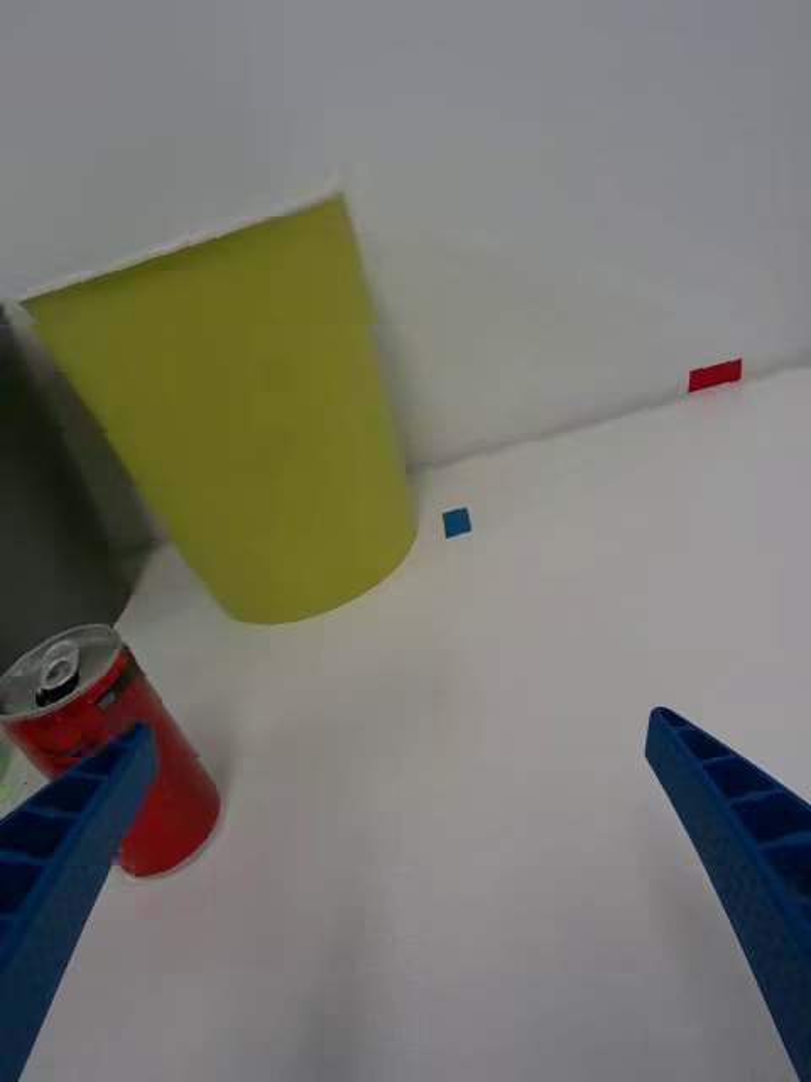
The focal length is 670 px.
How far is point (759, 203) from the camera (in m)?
0.487
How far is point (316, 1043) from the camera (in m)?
0.217
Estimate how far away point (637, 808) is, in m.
0.256
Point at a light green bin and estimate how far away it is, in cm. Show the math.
Position in the image: (239, 440)
Opposite edges: (181, 248), (307, 618)
Size in pixels = sqrt((307 - 181)**2 + (618 - 248)**2) = 391 px
Physical size ~ 22.8 cm
Depth = focal length * physical size / size in pixels = 670 * 22.8 / 391 = 39.1 cm
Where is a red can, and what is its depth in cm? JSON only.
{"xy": [171, 805], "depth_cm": 28.0}
